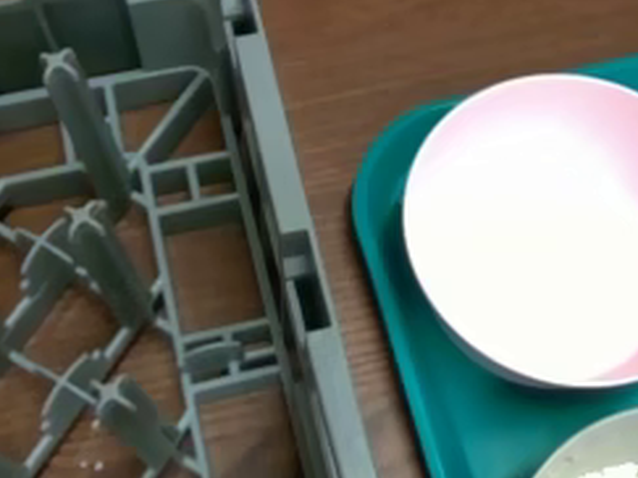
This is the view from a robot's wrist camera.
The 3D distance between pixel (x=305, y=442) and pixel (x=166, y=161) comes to 12.6 centimeters.
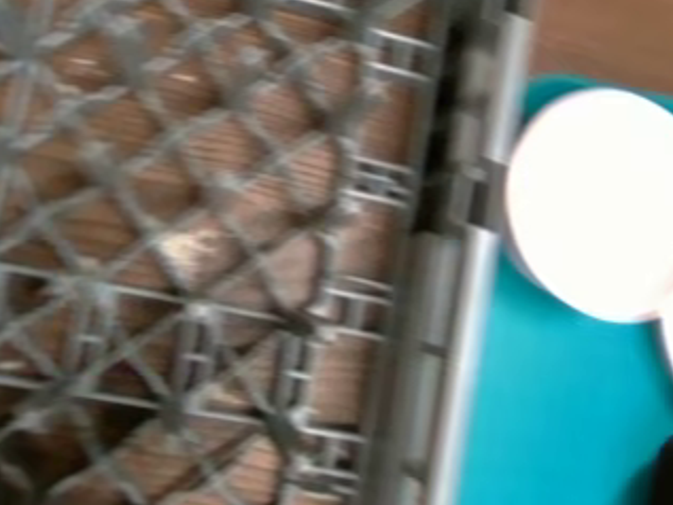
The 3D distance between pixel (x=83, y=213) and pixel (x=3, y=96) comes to 6.9 centimeters.
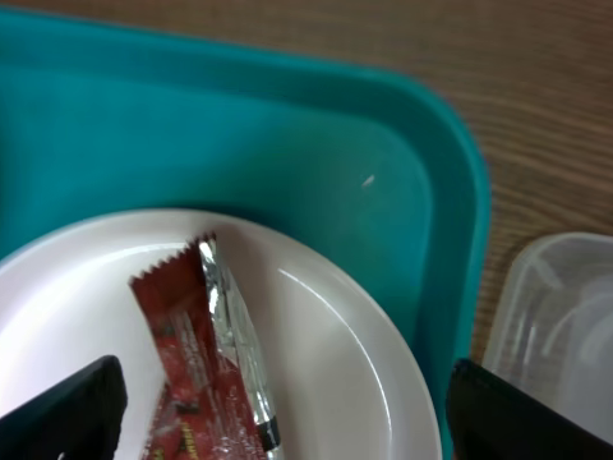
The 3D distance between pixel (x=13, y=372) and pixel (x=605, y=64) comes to 26.2 centimeters.
